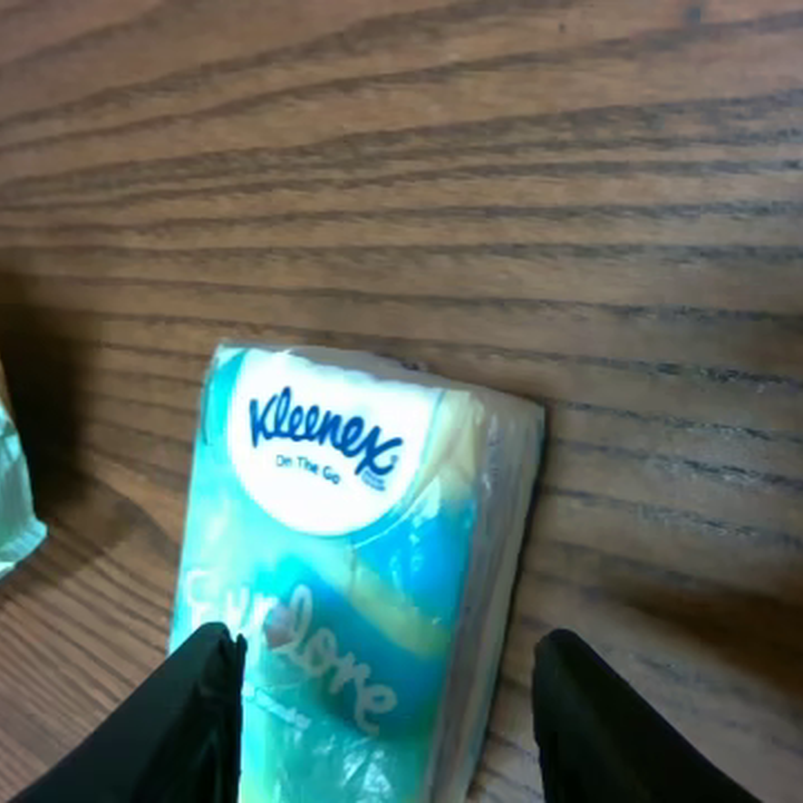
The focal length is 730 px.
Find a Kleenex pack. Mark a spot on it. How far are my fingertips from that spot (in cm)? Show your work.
Where the fingertips would meet: at (407, 663), depth: about 9.5 cm
Kleenex pack: at (351, 536), depth: about 10.4 cm
Ahead = object depth - fingertip depth = 10.4 - 9.5 = 0.9 cm
Right of the fingertips: about -0.8 cm
Down from the fingertips: about -1.5 cm
Straight-line distance = sqrt(ahead^2 + right^2 + down^2) = sqrt(0.9^2 + (-0.8)^2 + (-1.5)^2) = 1.9 cm
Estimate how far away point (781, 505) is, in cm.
10.1
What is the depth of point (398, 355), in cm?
13.2
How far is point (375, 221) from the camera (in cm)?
13.4
